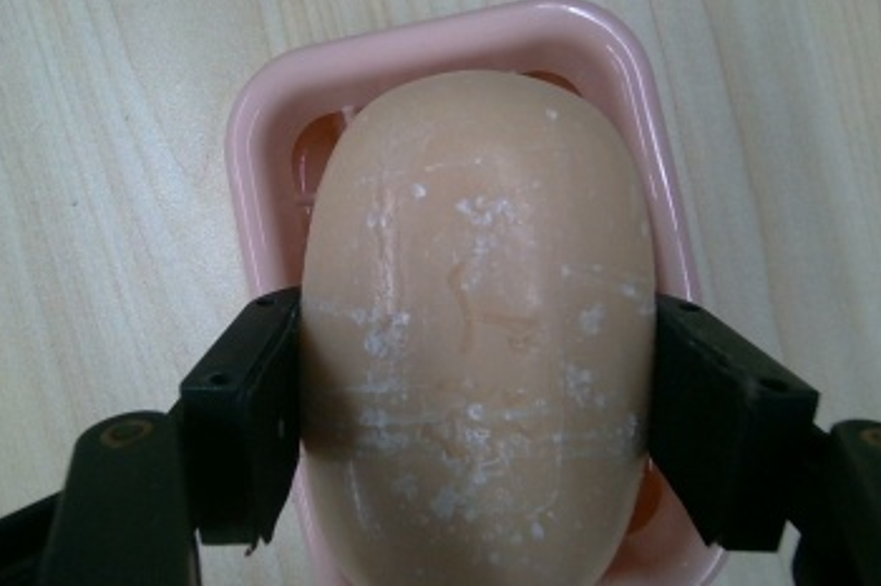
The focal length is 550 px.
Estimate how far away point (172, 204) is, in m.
0.141
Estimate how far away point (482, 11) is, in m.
0.107
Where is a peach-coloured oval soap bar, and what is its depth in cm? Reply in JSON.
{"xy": [476, 323], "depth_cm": 6.9}
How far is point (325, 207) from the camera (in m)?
0.078
